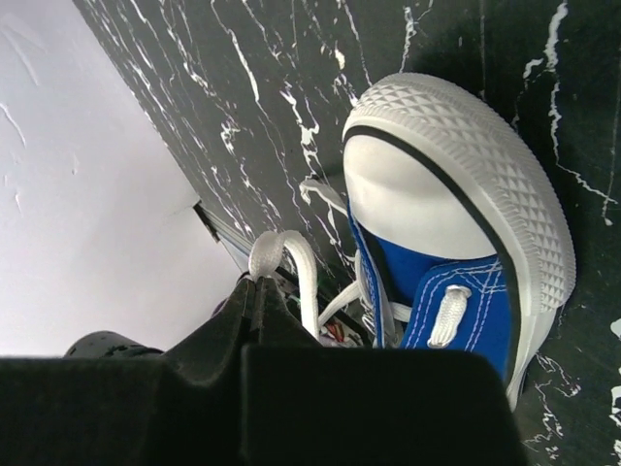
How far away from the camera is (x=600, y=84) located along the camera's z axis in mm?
120

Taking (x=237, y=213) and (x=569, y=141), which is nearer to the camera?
(x=569, y=141)

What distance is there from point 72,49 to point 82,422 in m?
0.62

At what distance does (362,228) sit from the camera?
184mm

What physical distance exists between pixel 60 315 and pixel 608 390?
0.70 meters

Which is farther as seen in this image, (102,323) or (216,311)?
(216,311)

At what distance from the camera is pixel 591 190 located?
0.471ft

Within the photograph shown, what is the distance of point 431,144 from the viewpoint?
131mm

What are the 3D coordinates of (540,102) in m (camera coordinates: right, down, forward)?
(0.071, -0.040, 0.136)

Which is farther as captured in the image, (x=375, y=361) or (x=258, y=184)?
(x=258, y=184)

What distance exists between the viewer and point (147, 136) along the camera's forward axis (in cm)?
62.6

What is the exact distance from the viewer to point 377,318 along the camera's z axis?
20.3cm

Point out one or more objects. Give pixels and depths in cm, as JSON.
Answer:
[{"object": "toe cap", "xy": [424, 194], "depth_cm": 14.1}]

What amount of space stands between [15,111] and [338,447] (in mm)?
630

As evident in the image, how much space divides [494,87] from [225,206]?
1.526 ft

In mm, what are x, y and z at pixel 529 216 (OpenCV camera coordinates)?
(68, -5, 137)

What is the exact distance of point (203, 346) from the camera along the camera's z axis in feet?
0.27

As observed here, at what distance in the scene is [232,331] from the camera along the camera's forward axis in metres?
0.09
